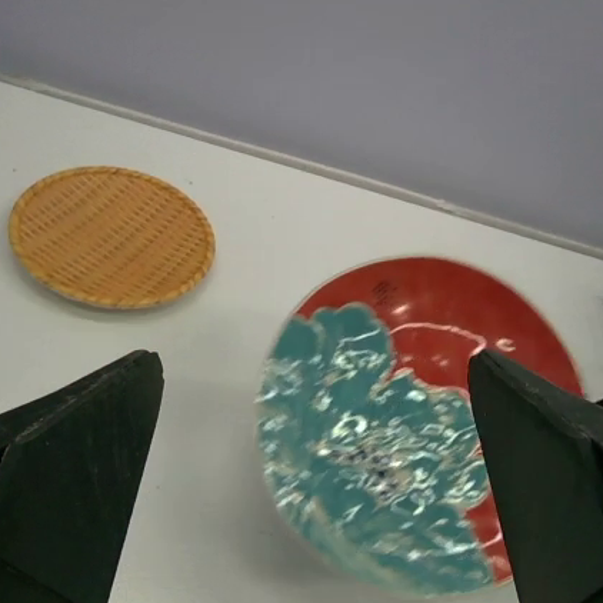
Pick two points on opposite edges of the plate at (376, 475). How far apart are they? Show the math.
True span ~ 20.4 cm
Edge pixels: (350, 572), (465, 266)
Apparent span = sqrt((465 - 350)**2 + (572 - 266)**2) = 327 px
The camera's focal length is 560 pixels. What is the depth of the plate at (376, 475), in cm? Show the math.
Depth = focal length * true span / apparent span = 560 * 20.4 / 327 = 34.9 cm
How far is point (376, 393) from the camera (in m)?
0.362
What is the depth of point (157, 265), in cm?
51.6
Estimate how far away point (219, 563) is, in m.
0.381
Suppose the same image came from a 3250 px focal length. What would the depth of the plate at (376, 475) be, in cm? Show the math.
Depth = focal length * true span / apparent span = 3250 * 20.4 / 327 = 202.8 cm
